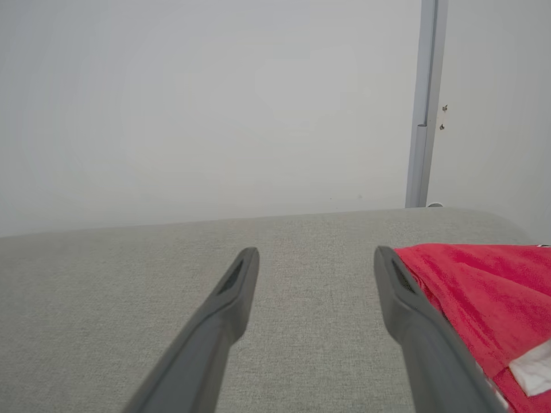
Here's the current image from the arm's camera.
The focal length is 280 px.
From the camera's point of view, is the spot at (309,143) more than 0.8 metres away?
No.
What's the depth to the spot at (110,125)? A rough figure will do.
61 centimetres.
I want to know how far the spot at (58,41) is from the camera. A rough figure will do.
54 centimetres.
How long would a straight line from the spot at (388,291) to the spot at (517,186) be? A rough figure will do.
79 centimetres.
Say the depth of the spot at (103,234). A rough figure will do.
49 centimetres.
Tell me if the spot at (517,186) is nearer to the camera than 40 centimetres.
No.
